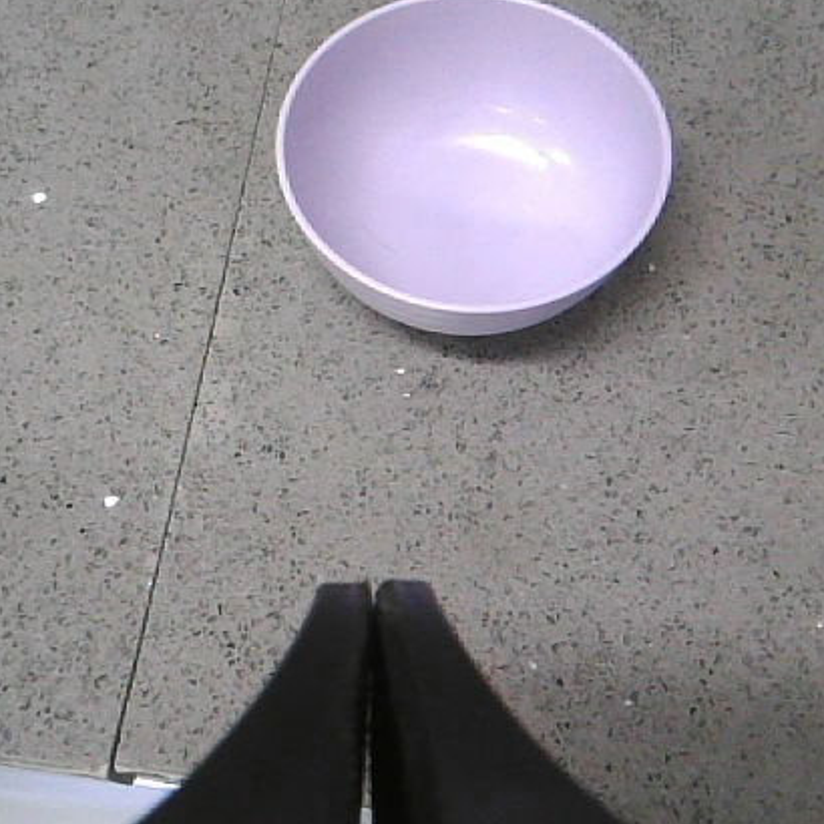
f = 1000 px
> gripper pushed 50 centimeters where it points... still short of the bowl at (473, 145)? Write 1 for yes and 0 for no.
0
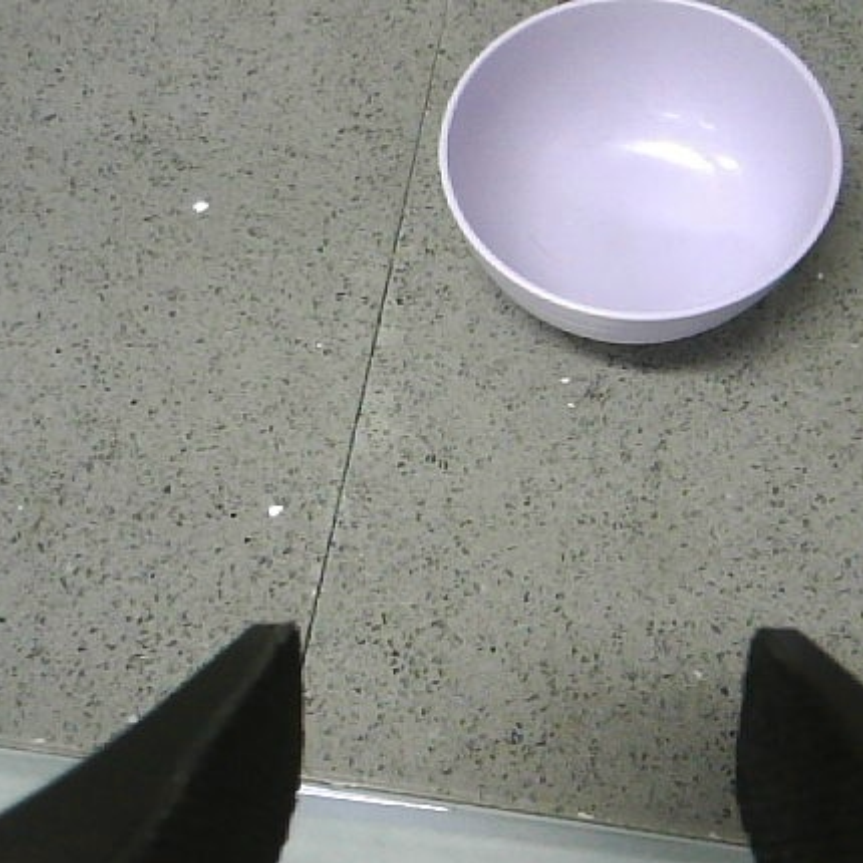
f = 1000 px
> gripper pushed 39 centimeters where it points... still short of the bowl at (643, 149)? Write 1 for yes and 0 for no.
0
